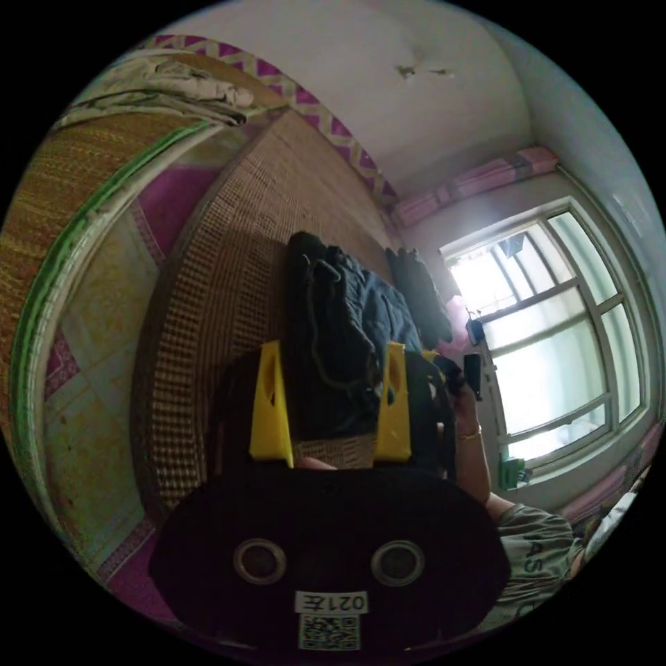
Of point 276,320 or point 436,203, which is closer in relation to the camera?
point 276,320

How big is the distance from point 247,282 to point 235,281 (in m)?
0.017

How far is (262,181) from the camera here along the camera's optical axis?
1.002 ft

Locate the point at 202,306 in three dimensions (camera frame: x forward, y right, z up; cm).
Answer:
(16.9, -13.6, 3.2)

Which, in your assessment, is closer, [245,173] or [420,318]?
[245,173]

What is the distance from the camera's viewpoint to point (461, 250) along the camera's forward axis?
5.696ft

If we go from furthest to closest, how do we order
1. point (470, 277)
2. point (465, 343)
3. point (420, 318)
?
point (470, 277), point (465, 343), point (420, 318)

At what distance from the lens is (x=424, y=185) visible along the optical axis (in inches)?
72.86

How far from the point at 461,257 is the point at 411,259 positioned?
1.500m

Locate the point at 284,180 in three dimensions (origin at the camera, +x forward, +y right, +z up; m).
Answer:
(0.378, -0.130, 0.385)

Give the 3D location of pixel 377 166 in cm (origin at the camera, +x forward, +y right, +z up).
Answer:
(164.8, 43.5, 190.4)

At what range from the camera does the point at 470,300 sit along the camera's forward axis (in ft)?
5.846

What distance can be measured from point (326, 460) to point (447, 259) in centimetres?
221.2

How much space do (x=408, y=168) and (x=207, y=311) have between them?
261.2cm

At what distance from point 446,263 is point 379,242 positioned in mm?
1349

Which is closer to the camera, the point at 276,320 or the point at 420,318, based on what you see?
the point at 276,320

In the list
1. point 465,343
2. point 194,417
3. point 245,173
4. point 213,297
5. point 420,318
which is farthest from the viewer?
point 465,343

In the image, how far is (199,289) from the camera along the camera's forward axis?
169mm

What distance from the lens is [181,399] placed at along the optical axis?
128 millimetres

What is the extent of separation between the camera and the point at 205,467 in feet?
0.396

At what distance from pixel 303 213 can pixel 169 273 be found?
1.156 ft

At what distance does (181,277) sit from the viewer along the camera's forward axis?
0.155 meters

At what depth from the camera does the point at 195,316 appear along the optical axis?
6.29 inches
